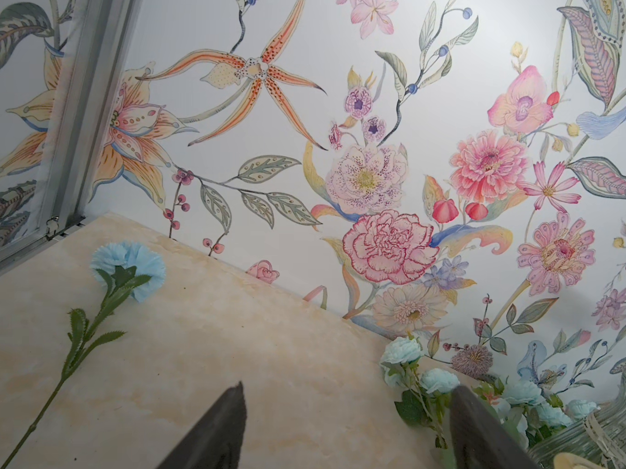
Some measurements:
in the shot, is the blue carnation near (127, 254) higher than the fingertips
Yes.
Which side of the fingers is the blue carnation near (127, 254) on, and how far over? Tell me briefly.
I'd say 23.8cm left.
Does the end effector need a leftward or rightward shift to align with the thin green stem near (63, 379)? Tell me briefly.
From what I can see, left.
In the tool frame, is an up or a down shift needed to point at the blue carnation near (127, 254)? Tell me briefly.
You'd move down.
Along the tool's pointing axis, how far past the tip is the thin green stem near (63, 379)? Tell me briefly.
The thin green stem near (63, 379): 10.6cm.
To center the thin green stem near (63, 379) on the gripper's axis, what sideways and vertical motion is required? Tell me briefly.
Go 22.6cm left and 12.2cm down.
